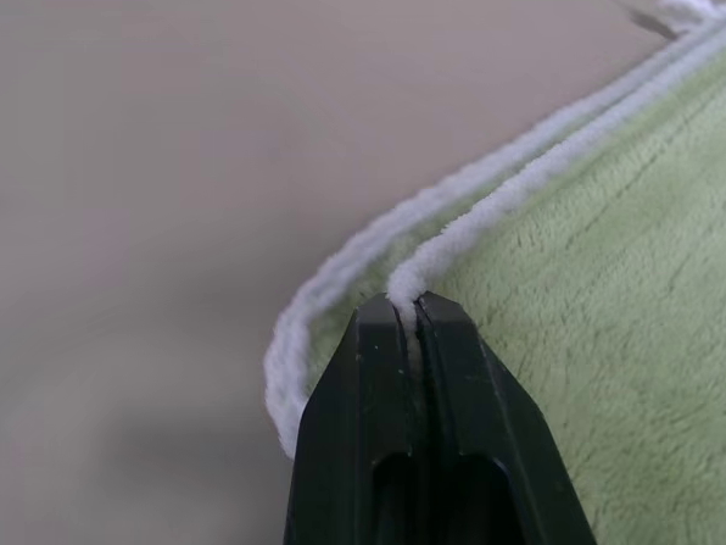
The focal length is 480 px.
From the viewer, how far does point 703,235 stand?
0.12 meters

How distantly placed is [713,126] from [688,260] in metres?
0.05

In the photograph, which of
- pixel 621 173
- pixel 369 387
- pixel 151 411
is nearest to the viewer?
pixel 369 387

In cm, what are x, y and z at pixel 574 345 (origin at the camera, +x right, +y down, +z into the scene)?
(4.3, 1.5, 9.8)

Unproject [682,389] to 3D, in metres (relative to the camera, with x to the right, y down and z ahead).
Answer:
(0.065, 0.024, 0.097)

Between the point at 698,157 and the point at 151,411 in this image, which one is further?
the point at 698,157

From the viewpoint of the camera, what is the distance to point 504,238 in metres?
0.11

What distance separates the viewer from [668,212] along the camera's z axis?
0.12 m

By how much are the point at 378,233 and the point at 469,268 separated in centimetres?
2.1

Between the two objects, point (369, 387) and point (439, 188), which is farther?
point (439, 188)

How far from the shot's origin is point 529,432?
0.206ft

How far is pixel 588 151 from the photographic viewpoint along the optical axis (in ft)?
0.41

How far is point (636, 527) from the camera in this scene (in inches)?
3.23

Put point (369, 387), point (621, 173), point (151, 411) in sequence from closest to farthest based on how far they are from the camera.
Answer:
point (369, 387) → point (151, 411) → point (621, 173)

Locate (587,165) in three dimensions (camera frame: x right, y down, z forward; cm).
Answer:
(5.8, -2.8, 12.3)

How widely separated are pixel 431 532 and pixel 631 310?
6.8 cm

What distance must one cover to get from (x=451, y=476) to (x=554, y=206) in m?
0.08

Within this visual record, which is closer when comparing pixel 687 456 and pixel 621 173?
pixel 687 456

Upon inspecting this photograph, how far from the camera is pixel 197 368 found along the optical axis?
95 millimetres

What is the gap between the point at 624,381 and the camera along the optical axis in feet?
0.31

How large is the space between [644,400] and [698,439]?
0.01 metres

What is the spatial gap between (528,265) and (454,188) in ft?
0.08

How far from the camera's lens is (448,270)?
10.3 cm
